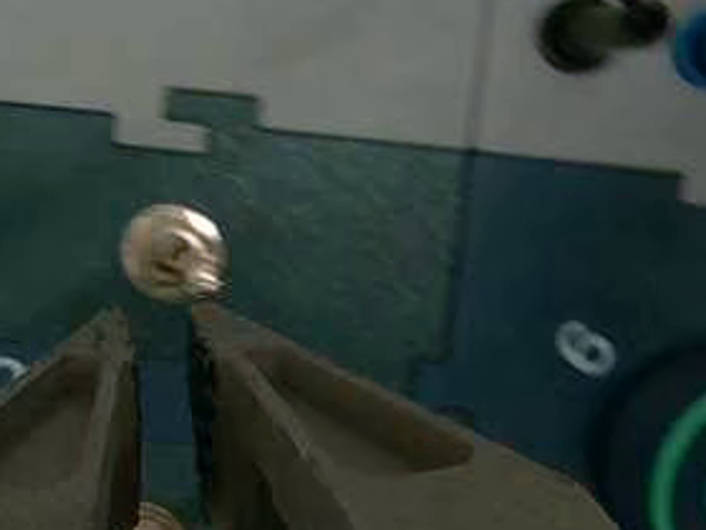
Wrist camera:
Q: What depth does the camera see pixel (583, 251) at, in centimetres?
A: 20.5 centimetres
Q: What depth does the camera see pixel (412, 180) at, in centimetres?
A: 19.8 centimetres
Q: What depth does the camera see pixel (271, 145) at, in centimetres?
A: 19.3 centimetres
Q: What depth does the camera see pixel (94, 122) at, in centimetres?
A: 18.7 centimetres
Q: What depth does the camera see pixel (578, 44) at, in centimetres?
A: 19.3 centimetres
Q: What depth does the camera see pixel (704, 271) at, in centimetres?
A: 21.0 centimetres
